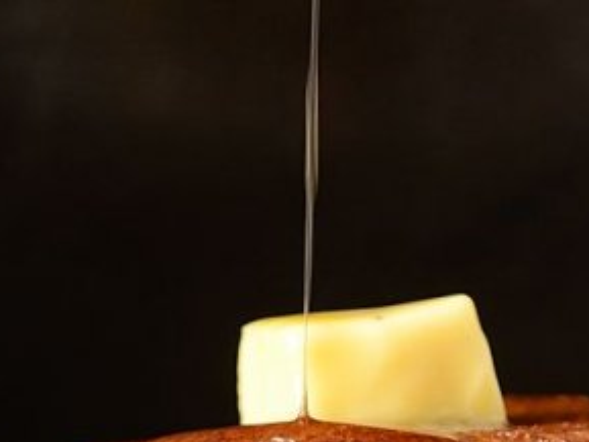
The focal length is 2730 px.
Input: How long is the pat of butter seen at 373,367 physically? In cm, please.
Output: 3.9 cm
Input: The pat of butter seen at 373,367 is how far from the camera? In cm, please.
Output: 41.4 cm
